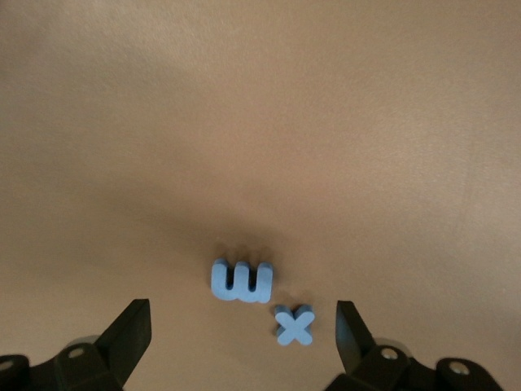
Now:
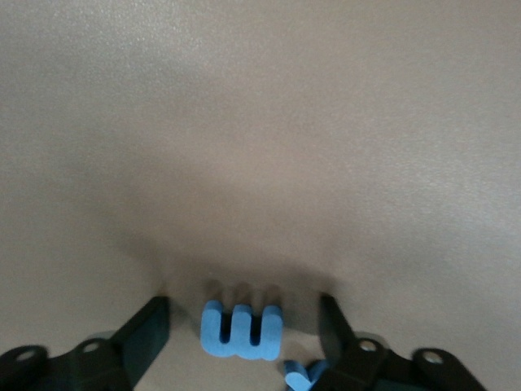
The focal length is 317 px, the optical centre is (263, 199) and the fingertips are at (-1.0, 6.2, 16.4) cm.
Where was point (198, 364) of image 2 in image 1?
[208, 305]
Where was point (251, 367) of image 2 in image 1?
[249, 308]
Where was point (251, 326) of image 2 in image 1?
[249, 277]
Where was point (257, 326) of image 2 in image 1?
[253, 277]
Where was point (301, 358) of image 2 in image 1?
[288, 303]
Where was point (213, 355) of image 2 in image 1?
[220, 299]
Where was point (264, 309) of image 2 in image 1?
[259, 265]
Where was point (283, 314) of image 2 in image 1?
[274, 268]
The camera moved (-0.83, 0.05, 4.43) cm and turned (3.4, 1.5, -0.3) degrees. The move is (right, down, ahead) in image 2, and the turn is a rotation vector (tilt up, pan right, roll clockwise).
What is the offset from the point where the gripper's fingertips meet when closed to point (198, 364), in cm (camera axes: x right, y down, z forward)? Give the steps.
Match in image 1: (208, 305)
Lens distortion: small
With the camera's turn undone = (208, 305) rotated by (-3.4, -1.5, 0.3) degrees = (197, 327)
Disparity in y = 327 - 364 = -37 px
Pixels from centre = 327 - 199 = 128 px
Depth = (focal length * move down - pixels from centre * move ahead) / disparity = (317 * 0.05 - 128 * 4.43) / (-37) = (15.85 - 567.04) / (-37) = -551.19 / (-37) = 14.9 cm
Right of the camera ≈ -3.1 cm
Down from the camera ≈ 7.9 cm
From the fingertips = (right, down, depth) - fingertips = (-3.1, 7.9, 14.9) - (-1.0, 6.2, 16.4) = (-2.1, 1.7, -1.5) cm
Between the fingers? maybe
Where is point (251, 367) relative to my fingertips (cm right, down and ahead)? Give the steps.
Match in image 1: (249, 308)
Lens distortion: small
With the camera's turn undone = (249, 308) rotated by (-3.4, -1.5, 0.3) degrees = (240, 330)
Disparity in y = 330 - 367 = -37 px
Pixels from centre = 330 - 199 = 131 px
Depth = (focal length * move down - pixels from centre * move ahead) / disparity = (317 * 0.05 - 131 * 4.43) / (-37) = (15.85 - 580.33) / (-37) = -564.48 / (-37) = 15.3 cm
Right of the camera = (x - centre x) * depth / focal length = (251 - 263) * 15.3 / 317 = -0.6 cm
Down from the camera = (y - centre y) * depth / focal length = (367 - 199) * 15.3 / 317 = 8.1 cm
From the fingertips = (right, down, depth) - fingertips = (-0.6, 8.1, 15.3) - (-1.0, 6.2, 16.4) = (0.4, 1.9, -1.1) cm
Between the fingers? no
